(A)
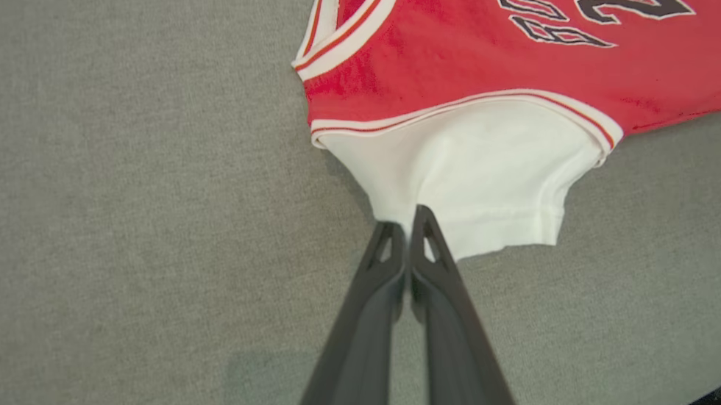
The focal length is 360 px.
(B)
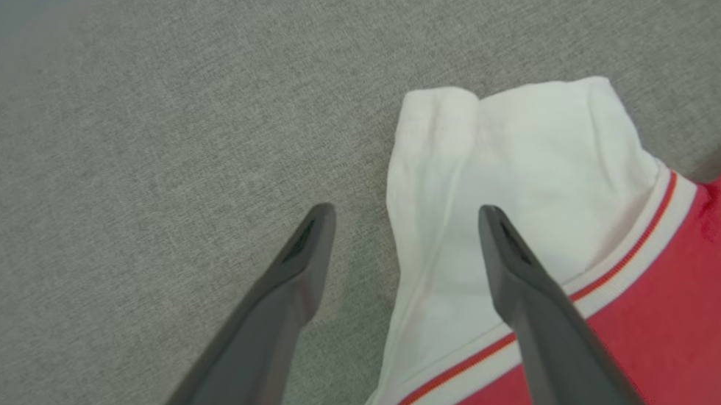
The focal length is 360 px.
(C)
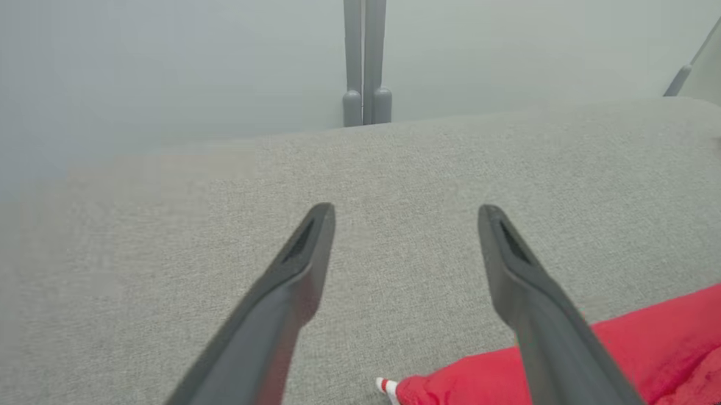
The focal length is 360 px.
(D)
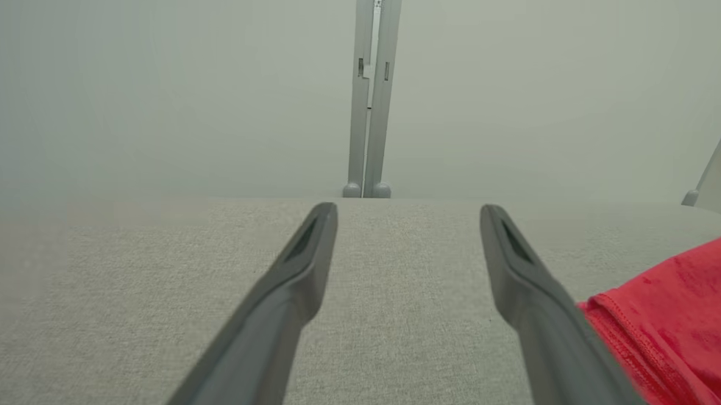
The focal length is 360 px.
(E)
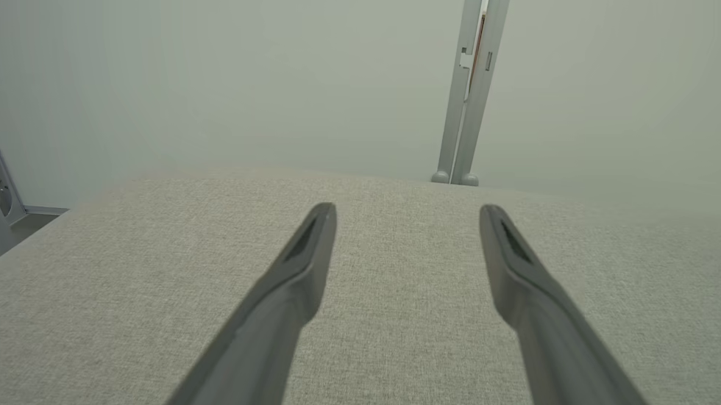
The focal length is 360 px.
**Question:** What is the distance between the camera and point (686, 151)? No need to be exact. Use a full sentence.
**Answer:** The camera is separated from point (686, 151) by 73 cm.

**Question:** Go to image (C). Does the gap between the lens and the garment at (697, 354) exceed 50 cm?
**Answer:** Nope.

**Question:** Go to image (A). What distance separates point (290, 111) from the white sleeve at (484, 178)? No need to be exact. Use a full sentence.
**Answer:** A straight line from point (290, 111) to the white sleeve at (484, 178) would be 15 cm long.

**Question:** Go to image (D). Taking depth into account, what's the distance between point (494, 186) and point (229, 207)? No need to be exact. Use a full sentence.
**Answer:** Taking depth into account, point (494, 186) and point (229, 207) are 65 cm apart.

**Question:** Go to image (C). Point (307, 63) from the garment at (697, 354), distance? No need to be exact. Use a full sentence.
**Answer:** A straight line from point (307, 63) to the garment at (697, 354) would be 71 cm long.

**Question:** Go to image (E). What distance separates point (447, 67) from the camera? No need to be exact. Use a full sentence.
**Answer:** From where the picture was taken, point (447, 67) is about 70 cm away.

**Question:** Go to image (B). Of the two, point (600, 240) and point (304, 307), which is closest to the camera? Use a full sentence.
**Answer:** Depth-wise, of point (600, 240) and point (304, 307), the nearer is point (304, 307).

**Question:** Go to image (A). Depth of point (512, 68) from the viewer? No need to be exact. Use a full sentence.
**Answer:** The camera sees point (512, 68) at a depth of 22 cm.

